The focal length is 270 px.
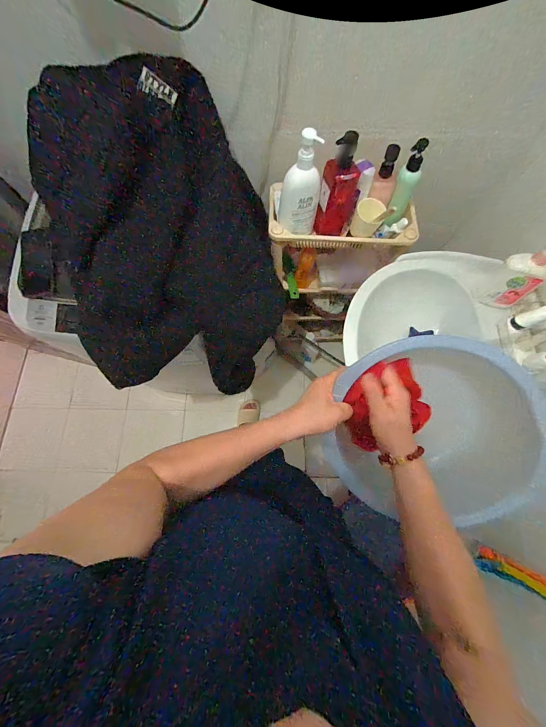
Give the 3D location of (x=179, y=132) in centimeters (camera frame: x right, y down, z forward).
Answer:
(-20.8, -51.3, 60.9)

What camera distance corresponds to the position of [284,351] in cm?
129.4

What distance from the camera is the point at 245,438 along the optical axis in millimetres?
374

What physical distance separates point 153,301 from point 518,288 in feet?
2.899

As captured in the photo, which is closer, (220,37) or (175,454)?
(175,454)

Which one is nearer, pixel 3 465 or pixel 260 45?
pixel 260 45

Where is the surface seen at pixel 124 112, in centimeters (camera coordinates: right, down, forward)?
(-29.6, -50.2, 54.9)

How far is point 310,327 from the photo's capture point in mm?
1247

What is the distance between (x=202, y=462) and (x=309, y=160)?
2.084 feet

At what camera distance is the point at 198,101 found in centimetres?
59.8

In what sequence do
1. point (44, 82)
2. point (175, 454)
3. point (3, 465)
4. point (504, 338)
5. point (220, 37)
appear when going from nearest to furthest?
point (175, 454) < point (44, 82) < point (220, 37) < point (504, 338) < point (3, 465)

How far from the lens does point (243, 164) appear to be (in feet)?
2.367

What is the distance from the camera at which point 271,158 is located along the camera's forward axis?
0.712 meters

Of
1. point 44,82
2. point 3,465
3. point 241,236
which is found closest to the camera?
point 44,82

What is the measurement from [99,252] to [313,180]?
514 millimetres

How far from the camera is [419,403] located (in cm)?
47.3

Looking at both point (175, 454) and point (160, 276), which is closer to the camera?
point (175, 454)

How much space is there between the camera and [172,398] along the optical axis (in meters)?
1.417

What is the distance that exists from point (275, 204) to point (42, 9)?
0.525 meters

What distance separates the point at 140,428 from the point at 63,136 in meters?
1.165

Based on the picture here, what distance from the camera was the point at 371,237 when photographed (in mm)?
747

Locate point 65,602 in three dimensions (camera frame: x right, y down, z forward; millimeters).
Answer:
(-129, 150, 172)

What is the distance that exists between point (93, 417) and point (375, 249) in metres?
1.381
